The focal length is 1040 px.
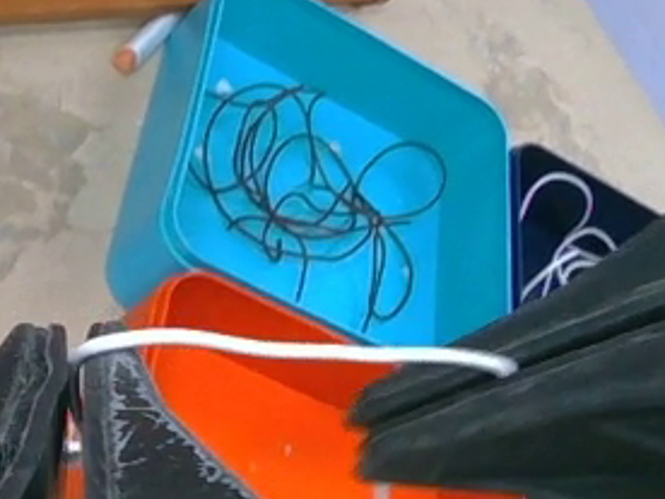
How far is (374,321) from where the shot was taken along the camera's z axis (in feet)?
1.79

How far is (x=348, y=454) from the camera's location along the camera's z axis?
1.639 feet

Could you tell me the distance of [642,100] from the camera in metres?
0.82

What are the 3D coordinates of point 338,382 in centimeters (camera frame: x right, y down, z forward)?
(0.0, 5.9, 48.4)

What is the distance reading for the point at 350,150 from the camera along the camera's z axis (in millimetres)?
594

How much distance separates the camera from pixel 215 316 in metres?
0.44

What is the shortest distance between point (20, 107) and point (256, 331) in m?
0.15

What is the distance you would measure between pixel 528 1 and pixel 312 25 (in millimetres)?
286

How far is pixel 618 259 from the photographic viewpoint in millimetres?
172

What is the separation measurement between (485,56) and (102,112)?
1.030 ft

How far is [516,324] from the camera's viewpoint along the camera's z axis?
0.571ft

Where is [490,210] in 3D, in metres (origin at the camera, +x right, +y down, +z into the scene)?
(0.079, -0.021, 0.571)

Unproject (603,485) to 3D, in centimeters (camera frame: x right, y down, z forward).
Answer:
(4.5, 4.0, 19.2)

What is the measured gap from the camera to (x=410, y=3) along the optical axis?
0.70m

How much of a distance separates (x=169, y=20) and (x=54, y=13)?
0.07 m

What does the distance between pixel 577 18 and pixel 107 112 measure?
0.45 m

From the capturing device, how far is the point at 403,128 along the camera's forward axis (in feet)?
2.02
